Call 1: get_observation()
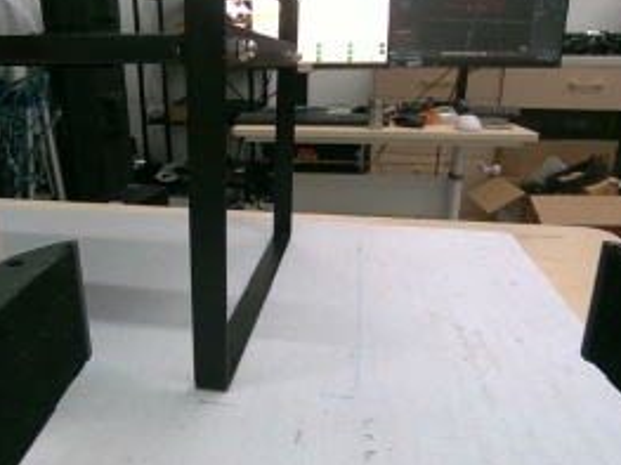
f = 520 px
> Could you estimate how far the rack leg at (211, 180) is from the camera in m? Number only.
0.191
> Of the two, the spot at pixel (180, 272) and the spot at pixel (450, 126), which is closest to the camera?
spot at pixel (180, 272)
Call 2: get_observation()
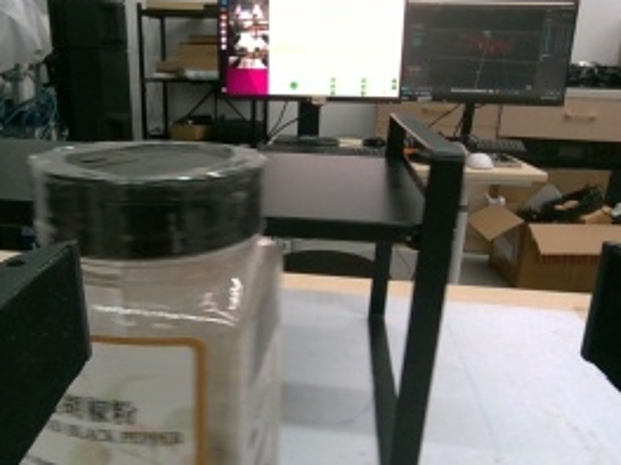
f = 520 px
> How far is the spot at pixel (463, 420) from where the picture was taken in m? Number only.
0.333
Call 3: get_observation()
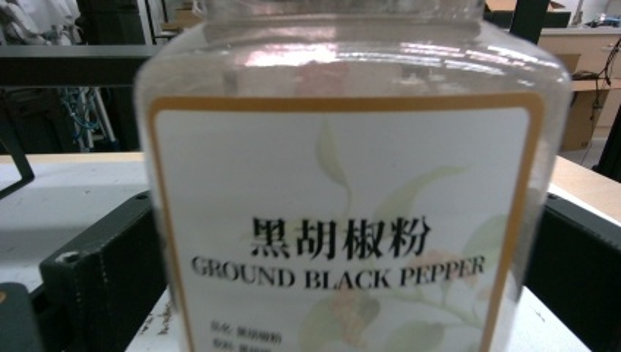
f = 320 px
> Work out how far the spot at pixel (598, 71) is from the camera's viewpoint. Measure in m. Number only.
2.286
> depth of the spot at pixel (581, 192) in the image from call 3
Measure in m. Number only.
0.346
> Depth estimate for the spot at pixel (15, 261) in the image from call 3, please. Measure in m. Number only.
0.243
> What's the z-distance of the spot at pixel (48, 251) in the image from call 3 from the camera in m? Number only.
0.254
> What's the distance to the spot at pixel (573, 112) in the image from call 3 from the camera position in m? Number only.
2.111
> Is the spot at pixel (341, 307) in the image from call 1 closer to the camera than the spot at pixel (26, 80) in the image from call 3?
no
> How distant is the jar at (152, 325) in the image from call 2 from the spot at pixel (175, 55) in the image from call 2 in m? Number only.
3.498
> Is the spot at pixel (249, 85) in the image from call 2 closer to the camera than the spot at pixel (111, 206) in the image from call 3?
no
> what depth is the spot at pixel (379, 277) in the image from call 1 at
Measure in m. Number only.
0.346
